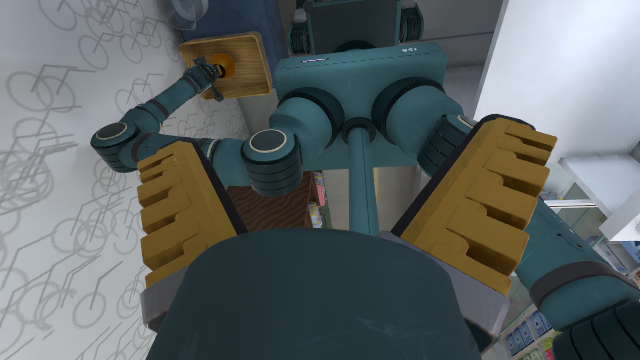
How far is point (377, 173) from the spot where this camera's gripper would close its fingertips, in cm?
182.3

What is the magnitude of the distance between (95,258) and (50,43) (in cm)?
53.1

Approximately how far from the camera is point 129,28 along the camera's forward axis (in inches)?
32.64

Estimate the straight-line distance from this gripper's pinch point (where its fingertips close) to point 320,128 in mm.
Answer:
462

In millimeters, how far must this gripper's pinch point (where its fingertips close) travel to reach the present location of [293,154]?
384

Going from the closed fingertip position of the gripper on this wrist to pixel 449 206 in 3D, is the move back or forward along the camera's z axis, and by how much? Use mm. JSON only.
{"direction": "back", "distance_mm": 49}

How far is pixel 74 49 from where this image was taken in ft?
2.17

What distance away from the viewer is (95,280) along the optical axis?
2.258 ft

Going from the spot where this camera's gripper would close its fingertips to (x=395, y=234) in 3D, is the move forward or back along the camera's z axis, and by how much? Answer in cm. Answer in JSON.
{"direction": "back", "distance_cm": 5.1}

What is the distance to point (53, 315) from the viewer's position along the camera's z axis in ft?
1.94

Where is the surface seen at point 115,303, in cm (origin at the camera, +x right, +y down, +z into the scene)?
(-57.7, 34.9, 74.1)

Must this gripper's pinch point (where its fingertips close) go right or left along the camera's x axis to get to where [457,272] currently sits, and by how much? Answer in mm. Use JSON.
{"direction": "right", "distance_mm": 23}

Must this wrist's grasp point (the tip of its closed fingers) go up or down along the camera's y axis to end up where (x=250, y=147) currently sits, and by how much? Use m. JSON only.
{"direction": "up", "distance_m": 0.050}

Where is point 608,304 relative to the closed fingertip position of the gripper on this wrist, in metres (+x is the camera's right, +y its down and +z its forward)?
(0.233, 0.114, 0.099)

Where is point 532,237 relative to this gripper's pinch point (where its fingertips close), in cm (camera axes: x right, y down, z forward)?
(22.2, 7.3, 16.3)

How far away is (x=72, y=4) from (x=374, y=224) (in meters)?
0.91

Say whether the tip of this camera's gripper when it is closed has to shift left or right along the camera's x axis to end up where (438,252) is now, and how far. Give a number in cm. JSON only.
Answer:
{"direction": "right", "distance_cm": 2.2}

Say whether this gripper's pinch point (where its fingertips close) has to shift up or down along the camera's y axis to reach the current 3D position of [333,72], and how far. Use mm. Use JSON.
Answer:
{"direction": "up", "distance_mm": 224}

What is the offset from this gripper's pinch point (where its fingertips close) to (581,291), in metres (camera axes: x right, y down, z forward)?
(0.224, 0.109, 0.112)

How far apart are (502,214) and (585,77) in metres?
0.87
